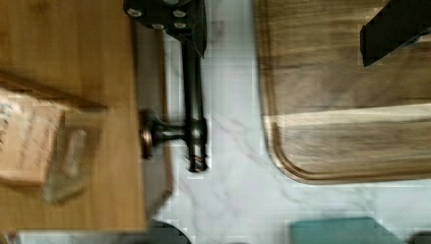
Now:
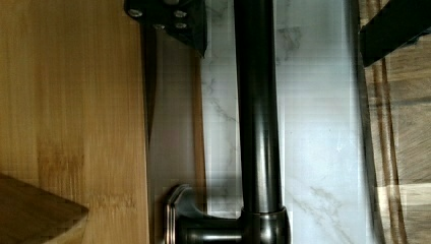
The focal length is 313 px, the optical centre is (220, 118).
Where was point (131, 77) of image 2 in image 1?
[127, 47]
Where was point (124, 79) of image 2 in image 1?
[123, 48]
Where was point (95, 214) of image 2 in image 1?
[110, 109]
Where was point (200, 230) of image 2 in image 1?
[161, 128]
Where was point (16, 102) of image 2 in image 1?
[69, 58]
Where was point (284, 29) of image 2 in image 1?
[214, 22]
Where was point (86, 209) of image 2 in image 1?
[106, 107]
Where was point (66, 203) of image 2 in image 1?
[97, 104]
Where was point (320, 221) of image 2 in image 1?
[235, 139]
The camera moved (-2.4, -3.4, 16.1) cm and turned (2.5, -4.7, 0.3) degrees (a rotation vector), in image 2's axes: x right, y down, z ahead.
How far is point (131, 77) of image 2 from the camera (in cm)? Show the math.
Same point in image 1: (127, 47)
Lens distortion: small
Without the rotation = (127, 47) rotated by (-2.5, 4.7, -0.3) degrees = (155, 63)
Disparity in x = 155 - 131 = 24 px
Pixels from centre = 155 - 220 = -65 px
Depth = (focal length · move right - pixels from centre · move ahead) / disparity = (313 · (-2.4) - (-65) · 16.1) / 24 = (-751.2 - (-1046.5)) / 24 = 295.3 / 24 = 12.3 cm
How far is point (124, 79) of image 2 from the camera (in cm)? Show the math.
Same point in image 1: (123, 48)
Lens distortion: small
Without the rotation = (123, 48) rotated by (-2.5, 4.7, -0.3) degrees = (151, 64)
Disparity in x = 151 - 124 = 27 px
Pixels from centre = 151 - 220 = -69 px
Depth = (focal length · move right - pixels from centre · move ahead) / disparity = (313 · (-2.4) - (-69) · 16.1) / 27 = (-751.2 - (-1110.9)) / 27 = 359.7 / 27 = 13.3 cm
